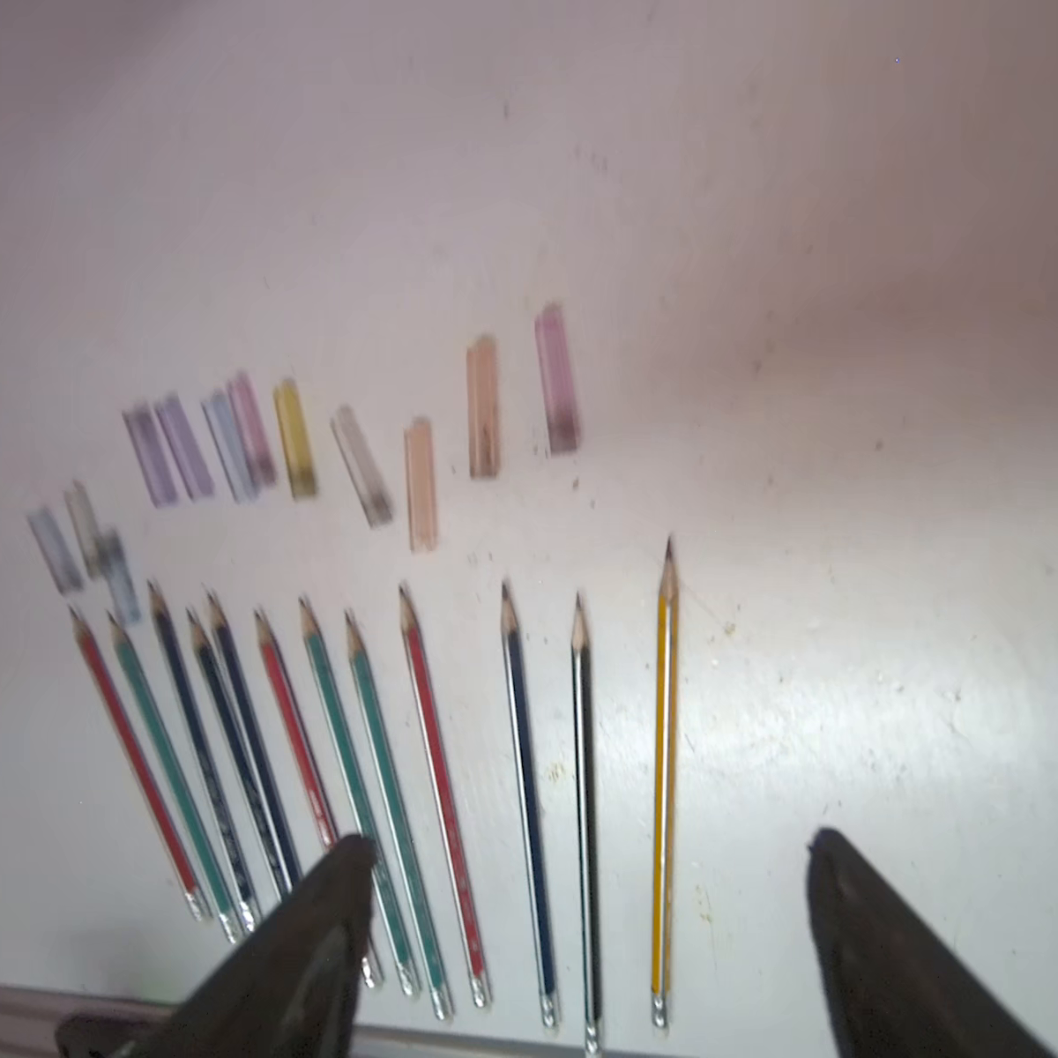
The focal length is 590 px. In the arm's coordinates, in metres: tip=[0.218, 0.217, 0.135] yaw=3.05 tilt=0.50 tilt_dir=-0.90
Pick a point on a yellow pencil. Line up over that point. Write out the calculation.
Yellow pencil: at (666, 585)
Going straight down, the gripper lands at: (724, 639)
Gap right in the image ≈ -0.022 m
Gap up in the image ≈ 0.017 m
Image right, in the arm's axes = (cos(yaw), sin(yaw)) = (cos(3.05), sin(3.05)) = (-0.996, 0.091)
Image up, in the arm's axes = (-sin(yaw), cos(yaw)) = (-0.091, -0.996)
Move = gap right × image right + gap up × image up = -0.022 × (-0.996, 0.091) + 0.017 × (-0.091, -0.996) = (0.020, -0.019) m
Target = tip + move = (0.218, 0.217) + (0.020, -0.019) = (0.238, 0.198) m
Length of the move = √(0.020² + (-0.019)²) = 0.028 m
Already lined up (within 0.02 m)? 0.028 ≥ 0.02, so no
